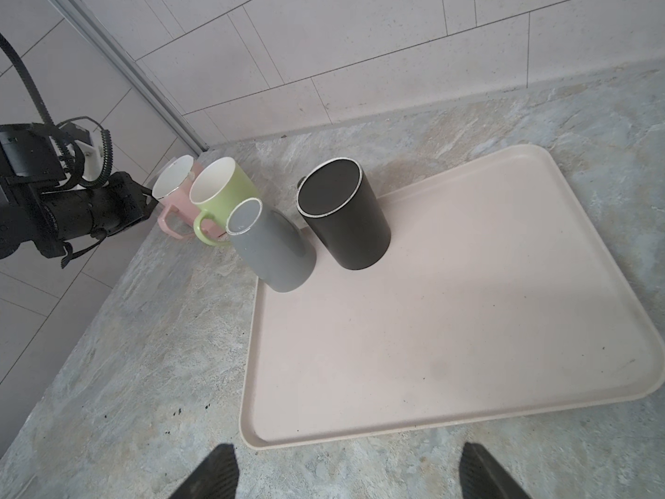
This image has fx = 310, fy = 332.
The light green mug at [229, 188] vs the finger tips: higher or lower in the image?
higher
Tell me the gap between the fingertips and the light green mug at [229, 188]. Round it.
41 centimeters
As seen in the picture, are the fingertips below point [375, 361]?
yes
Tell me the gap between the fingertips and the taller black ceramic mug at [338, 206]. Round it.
25 centimeters
